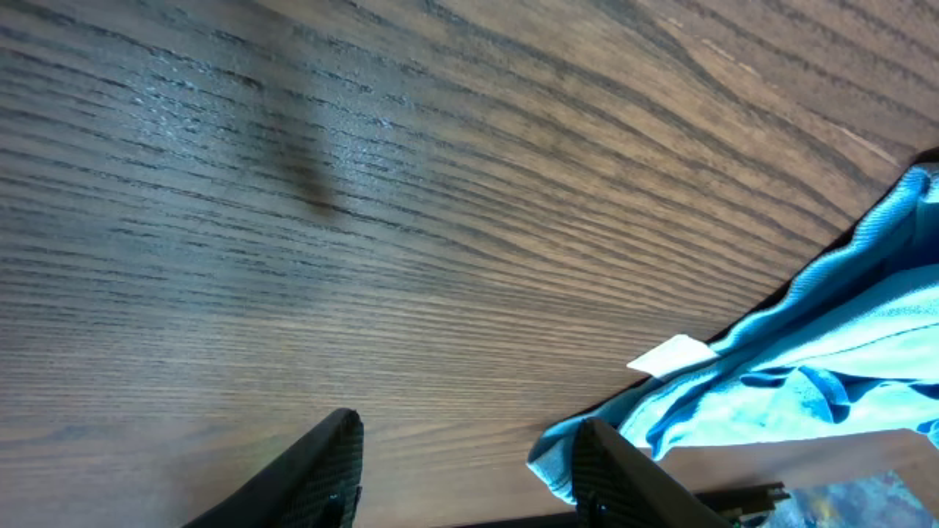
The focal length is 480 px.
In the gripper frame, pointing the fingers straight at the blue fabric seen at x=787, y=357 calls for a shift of 122 mm to the right and 39 mm down.
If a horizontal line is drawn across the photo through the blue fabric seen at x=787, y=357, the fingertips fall below it.
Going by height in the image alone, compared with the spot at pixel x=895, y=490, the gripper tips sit higher.
